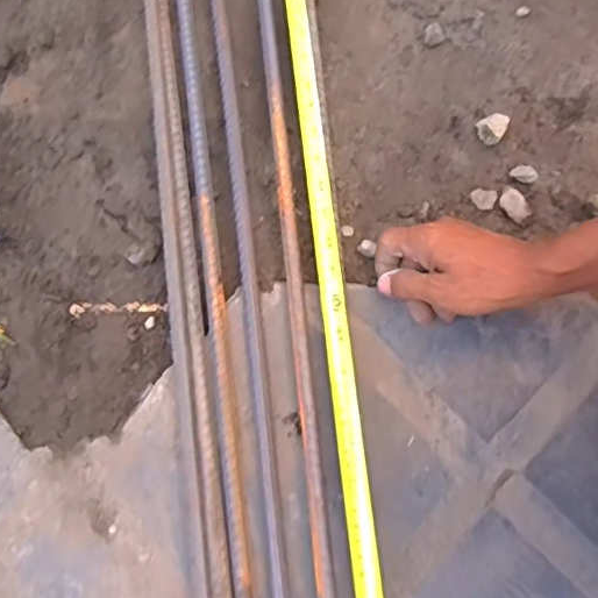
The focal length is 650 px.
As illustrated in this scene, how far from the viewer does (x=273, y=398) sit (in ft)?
1.704

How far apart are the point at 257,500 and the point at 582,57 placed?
50.3cm

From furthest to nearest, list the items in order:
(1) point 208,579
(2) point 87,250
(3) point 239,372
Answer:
(2) point 87,250 → (3) point 239,372 → (1) point 208,579

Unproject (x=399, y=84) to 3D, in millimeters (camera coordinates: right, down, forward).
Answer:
(97, -207, 611)

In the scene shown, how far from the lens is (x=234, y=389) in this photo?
51.3 cm

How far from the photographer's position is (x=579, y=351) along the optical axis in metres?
0.519

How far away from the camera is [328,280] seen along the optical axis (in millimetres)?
512

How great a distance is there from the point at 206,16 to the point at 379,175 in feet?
0.746

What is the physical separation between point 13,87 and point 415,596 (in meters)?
0.548

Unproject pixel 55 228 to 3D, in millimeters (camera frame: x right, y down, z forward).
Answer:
(-217, -63, 580)

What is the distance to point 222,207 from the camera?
0.576m

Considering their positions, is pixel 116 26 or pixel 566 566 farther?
pixel 116 26

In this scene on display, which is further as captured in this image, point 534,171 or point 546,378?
point 534,171

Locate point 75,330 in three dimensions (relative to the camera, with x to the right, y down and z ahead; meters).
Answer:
(-0.187, 0.026, 0.549)

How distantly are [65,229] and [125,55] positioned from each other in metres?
0.179

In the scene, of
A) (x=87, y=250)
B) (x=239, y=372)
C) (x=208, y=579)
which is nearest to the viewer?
(x=208, y=579)

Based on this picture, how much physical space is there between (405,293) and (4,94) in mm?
411

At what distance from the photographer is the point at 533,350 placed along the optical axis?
52.7cm

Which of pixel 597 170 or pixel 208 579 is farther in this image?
pixel 597 170

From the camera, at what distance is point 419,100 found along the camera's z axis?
60.7 cm

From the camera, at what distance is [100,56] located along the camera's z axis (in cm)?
60.9

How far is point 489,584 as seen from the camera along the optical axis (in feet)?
1.620

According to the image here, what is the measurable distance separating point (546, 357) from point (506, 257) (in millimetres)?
121
